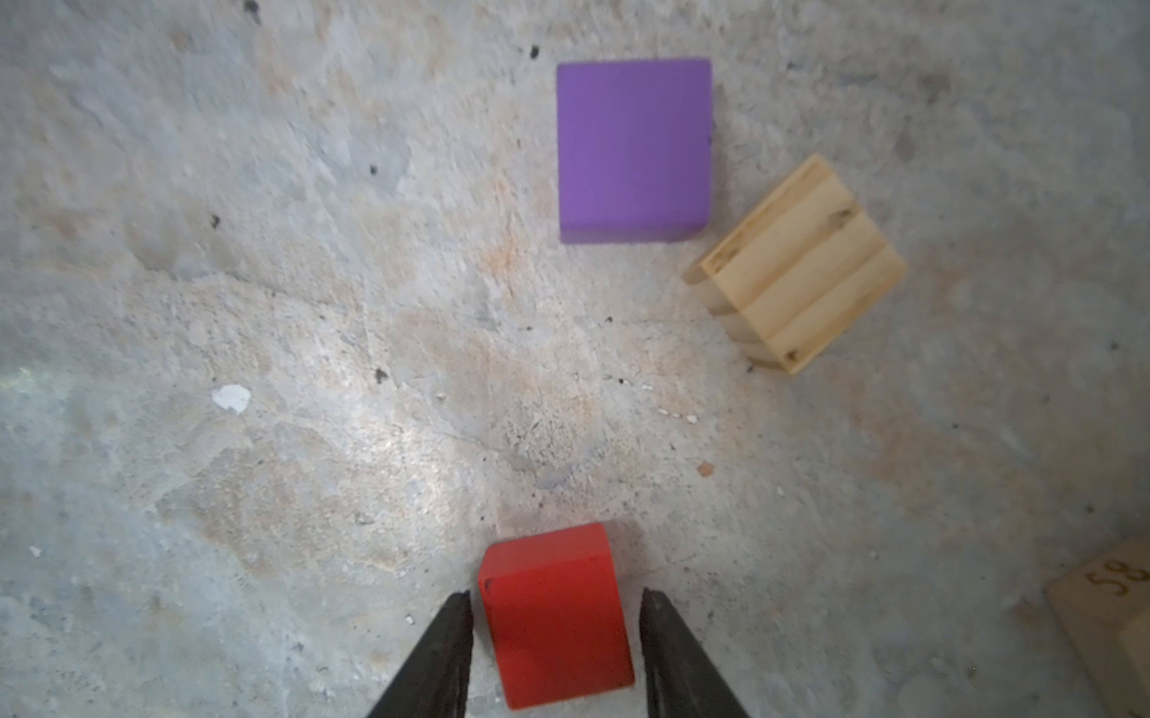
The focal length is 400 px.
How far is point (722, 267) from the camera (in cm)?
8.1
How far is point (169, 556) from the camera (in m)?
0.10
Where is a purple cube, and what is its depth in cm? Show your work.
Position in the image: (632, 108)
Endpoints: (558, 152), (709, 149)
Size in pixels = √((709 - 558)² + (152 - 149)²) = 151 px
Actual size ≈ 2.9 cm
Distance = focal length · actual size / size in pixels = 400 · 2.9 / 151 = 7.7 cm
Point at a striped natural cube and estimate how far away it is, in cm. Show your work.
Position in the image: (804, 265)
Endpoints: (748, 216), (847, 326)
Size in pixels = √((847 - 748)² + (326 - 216)²) = 148 px
Actual size ≈ 2.9 cm
Distance = focal length · actual size / size in pixels = 400 · 2.9 / 148 = 7.8 cm
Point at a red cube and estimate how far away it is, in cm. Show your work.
Position in the image: (548, 589)
Endpoints: (490, 629), (620, 603)
Size in pixels = √((620 - 490)² + (629 - 603)²) = 133 px
Actual size ≈ 2.9 cm
Distance = focal length · actual size / size in pixels = 400 · 2.9 / 133 = 8.7 cm
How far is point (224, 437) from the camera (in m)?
0.10
